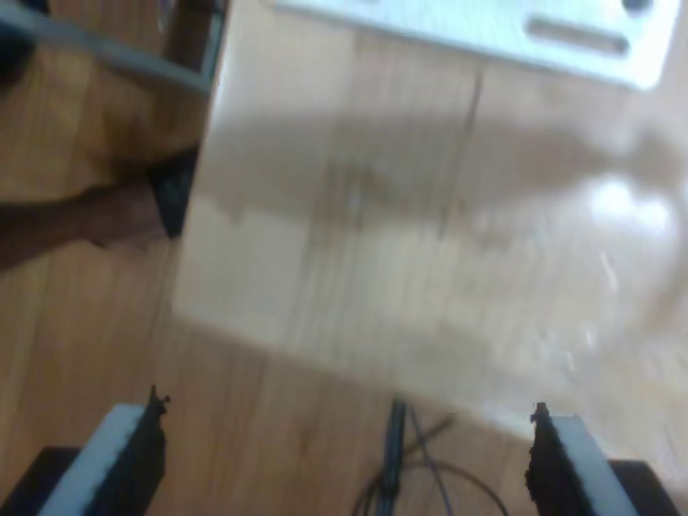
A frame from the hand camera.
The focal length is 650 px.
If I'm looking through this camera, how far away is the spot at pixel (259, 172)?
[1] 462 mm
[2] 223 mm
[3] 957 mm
2
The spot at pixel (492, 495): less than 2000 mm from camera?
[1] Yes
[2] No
1
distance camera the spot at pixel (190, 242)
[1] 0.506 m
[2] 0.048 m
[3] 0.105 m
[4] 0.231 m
4
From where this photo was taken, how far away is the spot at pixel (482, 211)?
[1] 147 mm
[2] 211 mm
2
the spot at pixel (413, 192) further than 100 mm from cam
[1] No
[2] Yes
2
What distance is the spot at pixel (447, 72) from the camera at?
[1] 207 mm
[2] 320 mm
1
